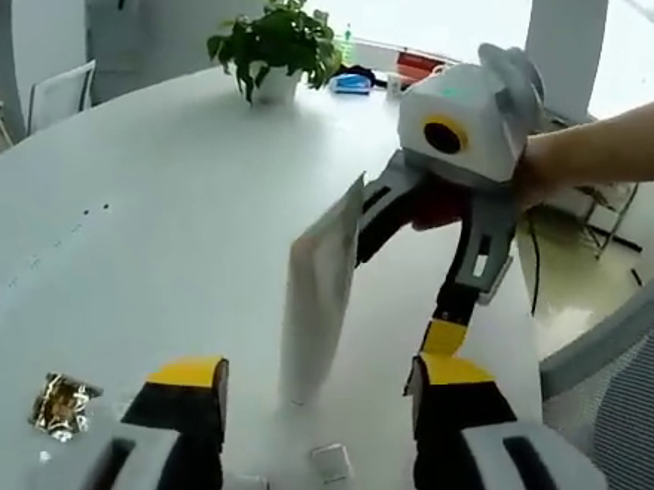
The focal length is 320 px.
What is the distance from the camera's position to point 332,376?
0.834 feet

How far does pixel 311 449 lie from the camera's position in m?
0.202

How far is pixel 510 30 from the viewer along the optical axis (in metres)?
1.504

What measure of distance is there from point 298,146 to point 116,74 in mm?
3135

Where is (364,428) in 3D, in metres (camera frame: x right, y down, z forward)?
(0.032, 0.148, 0.220)

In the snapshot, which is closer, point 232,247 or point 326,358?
point 326,358

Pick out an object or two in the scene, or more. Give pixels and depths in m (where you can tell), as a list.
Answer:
- white table [127,233]: 0.347 m
- white squeeze tube [320,290]: 0.120 m
- mesh chair [619,412]
- potted plant [274,40]: 0.661 m
- gold foil sachet [58,404]

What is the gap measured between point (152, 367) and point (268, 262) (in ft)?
0.567

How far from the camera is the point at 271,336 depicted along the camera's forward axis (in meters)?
0.278

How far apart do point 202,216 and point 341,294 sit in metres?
0.309

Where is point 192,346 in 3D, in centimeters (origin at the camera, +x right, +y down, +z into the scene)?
(-11.9, 9.3, 25.3)

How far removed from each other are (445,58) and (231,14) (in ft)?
5.497

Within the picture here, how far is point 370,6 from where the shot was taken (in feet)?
5.643

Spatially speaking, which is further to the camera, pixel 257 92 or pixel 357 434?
pixel 257 92

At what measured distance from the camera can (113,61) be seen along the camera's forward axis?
225.1 centimetres

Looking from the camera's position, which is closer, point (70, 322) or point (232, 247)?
point (70, 322)

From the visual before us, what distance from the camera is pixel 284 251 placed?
0.366 metres

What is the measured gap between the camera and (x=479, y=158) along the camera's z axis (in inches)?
5.98
